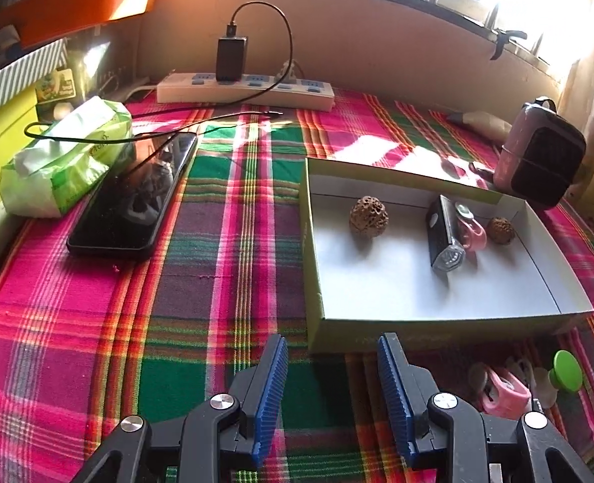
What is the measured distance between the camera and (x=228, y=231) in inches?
8.67

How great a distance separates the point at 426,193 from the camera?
26.0 cm

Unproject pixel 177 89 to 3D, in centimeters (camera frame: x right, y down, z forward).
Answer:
(-17.2, -21.5, 37.5)

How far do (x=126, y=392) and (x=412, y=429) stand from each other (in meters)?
0.141

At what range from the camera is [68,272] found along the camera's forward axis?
0.570ft

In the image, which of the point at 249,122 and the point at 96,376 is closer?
the point at 96,376

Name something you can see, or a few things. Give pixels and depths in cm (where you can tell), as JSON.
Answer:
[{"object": "power strip", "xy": [245, 89], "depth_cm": 38.3}, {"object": "green tissue pack", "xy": [66, 158]}, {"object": "phone", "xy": [131, 203], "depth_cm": 21.5}]

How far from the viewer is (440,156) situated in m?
0.379

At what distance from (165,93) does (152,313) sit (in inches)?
13.59

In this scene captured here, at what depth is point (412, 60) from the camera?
493 mm

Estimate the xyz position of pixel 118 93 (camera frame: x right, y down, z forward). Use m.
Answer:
(-0.306, -0.250, 0.412)

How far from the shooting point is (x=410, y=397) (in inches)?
2.92

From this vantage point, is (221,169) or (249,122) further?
(249,122)

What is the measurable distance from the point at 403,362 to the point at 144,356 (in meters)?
0.134

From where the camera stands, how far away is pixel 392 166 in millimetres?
324

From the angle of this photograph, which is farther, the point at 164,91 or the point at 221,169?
the point at 164,91

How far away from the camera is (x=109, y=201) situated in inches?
8.42

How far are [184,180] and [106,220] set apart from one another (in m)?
0.080
